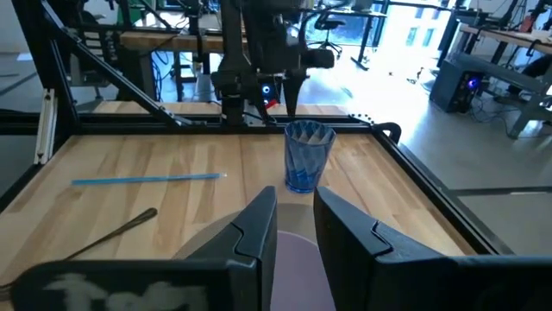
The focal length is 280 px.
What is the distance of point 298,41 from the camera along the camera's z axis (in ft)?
1.207

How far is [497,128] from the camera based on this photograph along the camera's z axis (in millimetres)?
2880

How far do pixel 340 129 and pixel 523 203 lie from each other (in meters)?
1.953

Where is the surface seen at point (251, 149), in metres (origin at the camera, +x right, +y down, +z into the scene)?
(-0.052, -0.006, 0.633)

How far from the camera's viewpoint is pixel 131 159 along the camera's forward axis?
0.566 meters

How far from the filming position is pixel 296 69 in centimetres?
41.3

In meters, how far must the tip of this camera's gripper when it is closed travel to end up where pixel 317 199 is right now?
0.012

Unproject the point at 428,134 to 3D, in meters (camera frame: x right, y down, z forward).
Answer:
(1.457, -0.174, 2.644)

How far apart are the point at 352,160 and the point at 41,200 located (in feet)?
1.919

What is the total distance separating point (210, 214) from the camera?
457mm

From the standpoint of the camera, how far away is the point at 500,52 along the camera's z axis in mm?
3073

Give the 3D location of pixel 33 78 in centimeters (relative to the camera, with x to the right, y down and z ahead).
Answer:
(-265.0, -81.5, 303.7)

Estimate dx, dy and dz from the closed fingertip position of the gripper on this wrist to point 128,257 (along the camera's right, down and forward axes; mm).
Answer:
(-209, 124, 270)

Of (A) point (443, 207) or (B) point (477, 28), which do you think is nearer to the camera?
(A) point (443, 207)

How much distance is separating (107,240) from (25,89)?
132.86 inches

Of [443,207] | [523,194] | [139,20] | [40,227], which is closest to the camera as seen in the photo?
[40,227]

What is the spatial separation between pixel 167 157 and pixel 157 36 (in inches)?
46.16

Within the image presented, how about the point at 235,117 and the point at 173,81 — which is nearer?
the point at 235,117

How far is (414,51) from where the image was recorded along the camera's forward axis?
4645 mm

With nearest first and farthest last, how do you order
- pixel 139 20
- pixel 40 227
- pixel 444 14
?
pixel 40 227
pixel 139 20
pixel 444 14

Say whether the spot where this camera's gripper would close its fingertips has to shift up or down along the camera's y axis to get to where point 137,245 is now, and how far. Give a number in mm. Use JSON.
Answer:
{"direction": "down", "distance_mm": 114}

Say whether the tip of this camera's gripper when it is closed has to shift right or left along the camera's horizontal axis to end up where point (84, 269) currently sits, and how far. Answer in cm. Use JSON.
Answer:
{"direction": "left", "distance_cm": 3.4}

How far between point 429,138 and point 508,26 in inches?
68.42

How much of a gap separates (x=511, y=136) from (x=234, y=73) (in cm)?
323.8

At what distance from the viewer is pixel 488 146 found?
2542 millimetres

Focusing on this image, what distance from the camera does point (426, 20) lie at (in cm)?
440.0

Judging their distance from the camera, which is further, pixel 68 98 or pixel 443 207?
pixel 68 98
